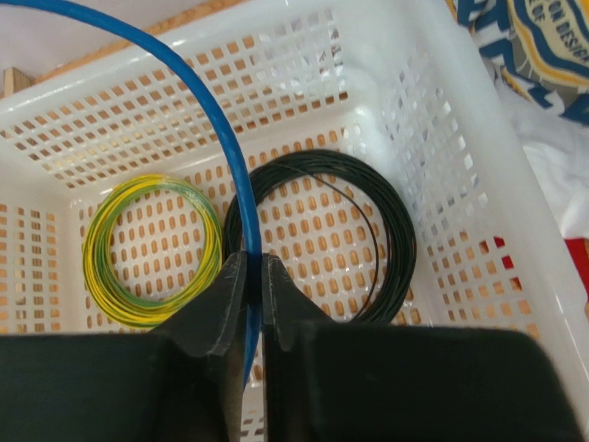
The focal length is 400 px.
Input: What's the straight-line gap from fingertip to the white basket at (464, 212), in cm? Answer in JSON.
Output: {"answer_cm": 13.1}
